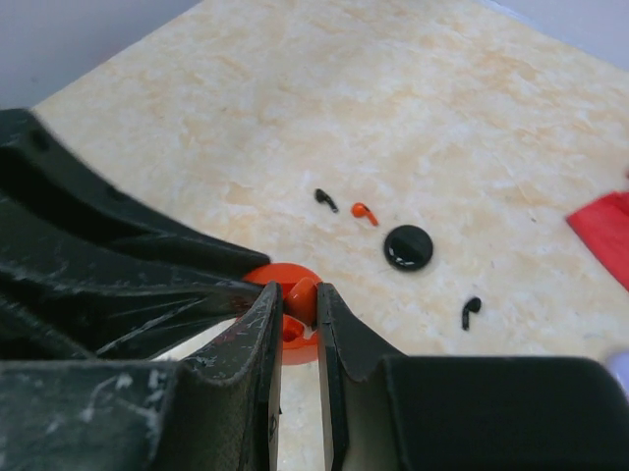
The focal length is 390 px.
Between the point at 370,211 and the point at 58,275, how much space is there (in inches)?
12.69

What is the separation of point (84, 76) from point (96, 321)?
0.54 metres

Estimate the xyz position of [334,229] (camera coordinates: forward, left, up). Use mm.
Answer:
(409, -21, 10)

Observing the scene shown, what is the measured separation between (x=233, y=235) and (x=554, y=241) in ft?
1.09

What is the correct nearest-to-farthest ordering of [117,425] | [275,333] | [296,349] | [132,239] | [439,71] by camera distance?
[117,425], [275,333], [132,239], [296,349], [439,71]

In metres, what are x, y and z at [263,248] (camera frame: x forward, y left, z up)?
(0.405, 0.053, -0.011)

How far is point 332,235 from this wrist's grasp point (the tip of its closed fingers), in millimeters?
259

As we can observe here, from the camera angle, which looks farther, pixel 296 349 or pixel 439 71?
pixel 439 71

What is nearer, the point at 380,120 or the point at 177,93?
the point at 380,120

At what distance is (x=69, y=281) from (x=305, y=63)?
48.7 cm

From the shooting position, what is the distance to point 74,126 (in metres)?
0.50

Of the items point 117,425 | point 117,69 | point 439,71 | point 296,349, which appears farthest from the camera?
point 117,69

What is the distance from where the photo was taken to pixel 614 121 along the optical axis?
449 mm

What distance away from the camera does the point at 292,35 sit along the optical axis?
0.56 m

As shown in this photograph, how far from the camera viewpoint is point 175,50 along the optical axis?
558 mm

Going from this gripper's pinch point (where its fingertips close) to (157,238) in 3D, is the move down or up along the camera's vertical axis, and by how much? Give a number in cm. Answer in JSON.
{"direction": "up", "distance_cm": 2.0}

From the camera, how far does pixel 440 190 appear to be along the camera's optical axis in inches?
16.62

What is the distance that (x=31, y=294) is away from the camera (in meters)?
0.12

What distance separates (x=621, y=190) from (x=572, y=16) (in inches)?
9.92

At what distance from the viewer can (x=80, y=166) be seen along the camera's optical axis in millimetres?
140

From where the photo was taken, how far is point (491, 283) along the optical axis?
37.2 centimetres

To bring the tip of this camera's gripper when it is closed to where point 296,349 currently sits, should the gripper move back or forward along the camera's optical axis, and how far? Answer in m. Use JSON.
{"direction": "forward", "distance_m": 0.030}

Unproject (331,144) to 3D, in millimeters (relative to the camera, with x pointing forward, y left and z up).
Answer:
(460, -21, 112)

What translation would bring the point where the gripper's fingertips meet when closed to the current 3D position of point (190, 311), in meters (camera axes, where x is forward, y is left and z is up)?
(0.024, 0.052, -0.013)

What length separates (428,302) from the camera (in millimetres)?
367

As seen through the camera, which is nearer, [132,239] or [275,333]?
[275,333]

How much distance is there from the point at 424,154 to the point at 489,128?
0.296ft
